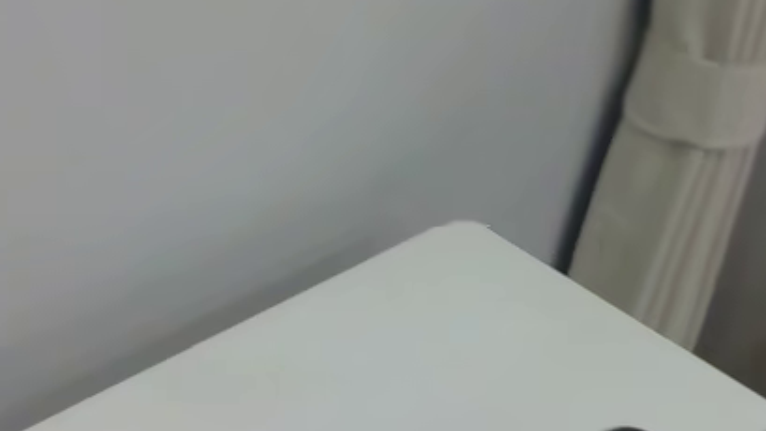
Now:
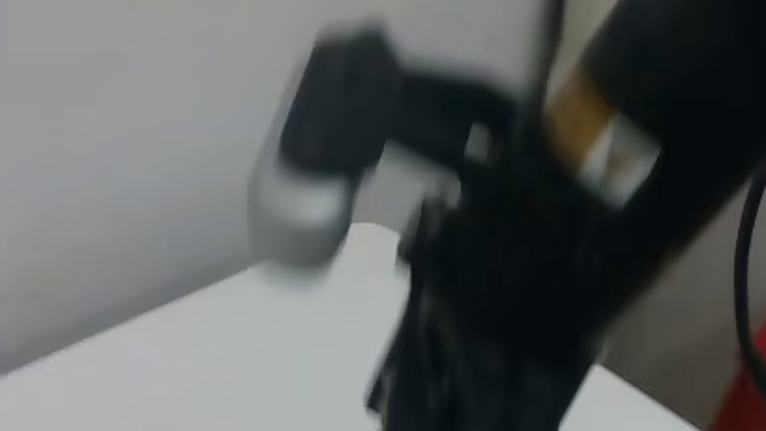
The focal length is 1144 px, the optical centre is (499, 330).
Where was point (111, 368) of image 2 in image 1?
[223, 375]
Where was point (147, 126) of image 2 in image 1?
[248, 135]
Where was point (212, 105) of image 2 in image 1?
[310, 111]
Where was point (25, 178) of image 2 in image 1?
[135, 192]
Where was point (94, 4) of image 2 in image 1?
[197, 18]
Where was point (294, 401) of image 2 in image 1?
[402, 404]
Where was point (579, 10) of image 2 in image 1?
out of view
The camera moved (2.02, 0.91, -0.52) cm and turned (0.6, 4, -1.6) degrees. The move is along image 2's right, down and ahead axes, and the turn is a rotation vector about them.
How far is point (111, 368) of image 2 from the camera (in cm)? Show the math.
Match in image 1: (223, 375)
Lens distortion: small
With the camera's turn undone = (223, 375) rotated by (-0.6, -4, 1.6) degrees = (135, 379)
Shift in x = 135 - 111 = 24 px
Pixels from centre = 135 - 499 = -364 px
Depth = (focal length · move right - pixels from centre · move ahead) / shift = (1144 · 2.02 - (-364) · (-0.52)) / 24 = (2310.88 - 189.28) / 24 = 2121.6 / 24 = 88.4 cm
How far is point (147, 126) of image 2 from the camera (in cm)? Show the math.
Match in image 1: (248, 135)
Lens distortion: small
With the camera's turn undone = (248, 135) rotated by (-0.6, -4, 1.6) degrees = (169, 136)
Shift in x = 169 - 147 = 22 px
Pixels from centre = 169 - 499 = -330 px
Depth = (focal length · move right - pixels from centre · move ahead) / shift = (1144 · 2.02 - (-330) · (-0.52)) / 22 = (2310.88 - 171.6) / 22 = 2139.28 / 22 = 97.2 cm
